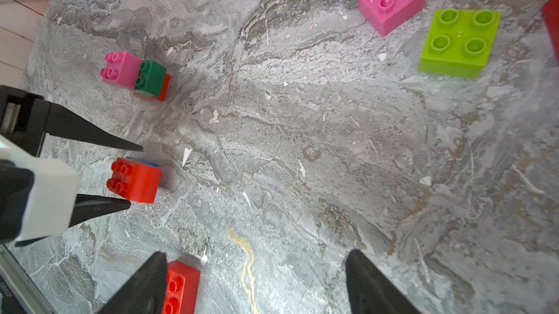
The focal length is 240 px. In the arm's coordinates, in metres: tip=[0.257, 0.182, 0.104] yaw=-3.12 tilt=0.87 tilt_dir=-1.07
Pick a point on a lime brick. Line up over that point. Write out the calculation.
Lime brick: pixel (458, 43)
Going straight down, the gripper lands at: (321, 237)
Error right in the picture ≈ 0.095 m
Error up in the picture ≈ 0.109 m
Picture right, in the arm's axes = (cos(yaw), sin(yaw)) = (cos(-3.12), sin(-3.12)) = (-1.000, -0.022)
Picture up, in the arm's axes = (-sin(yaw), cos(yaw)) = (0.022, -1.000)
Move = error right * picture right + error up * picture up = 0.095 * (-1.000, -0.022) + 0.109 * (0.022, -1.000) = (-0.093, -0.111) m
Target = tip + move = (0.257, 0.182) + (-0.093, -0.111) = (0.164, 0.071) m
Distance to move = sqrt((-0.093)^2 + (-0.111)^2) = 0.145 m
Lined up already (within 0.02 m)? 0.145 >= 0.02, so no
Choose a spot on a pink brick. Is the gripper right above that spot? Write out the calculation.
Pink brick: pixel (119, 67)
Going straight down, the gripper lands at: (321, 237)
Error right in the picture ≈ -0.182 m
Error up in the picture ≈ 0.146 m
Picture right, in the arm's axes = (cos(yaw), sin(yaw)) = (cos(-3.12), sin(-3.12)) = (-1.000, -0.022)
Picture up, in the arm's axes = (-sin(yaw), cos(yaw)) = (0.022, -1.000)
Move = error right * picture right + error up * picture up = -0.182 * (-1.000, -0.022) + 0.146 * (0.022, -1.000) = (0.185, -0.142) m
Target = tip + move = (0.257, 0.182) + (0.185, -0.142) = (0.442, 0.040) m
Distance to move = sqrt(0.185^2 + (-0.142)^2) = 0.233 m
Lined up (within 0.02 m)? 0.233 >= 0.02, so no
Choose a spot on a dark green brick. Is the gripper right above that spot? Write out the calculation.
Dark green brick: pixel (150, 77)
Going straight down, the gripper lands at: (321, 237)
Error right in the picture ≈ -0.162 m
Error up in the picture ≈ 0.143 m
Picture right, in the arm's axes = (cos(yaw), sin(yaw)) = (cos(-3.12), sin(-3.12)) = (-1.000, -0.022)
Picture up, in the arm's axes = (-sin(yaw), cos(yaw)) = (0.022, -1.000)
Move = error right * picture right + error up * picture up = -0.162 * (-1.000, -0.022) + 0.143 * (0.022, -1.000) = (0.165, -0.139) m
Target = tip + move = (0.257, 0.182) + (0.165, -0.139) = (0.422, 0.043) m
Distance to move = sqrt(0.165^2 + (-0.139)^2) = 0.216 m
Lined up (within 0.02 m)? 0.216 >= 0.02, so no
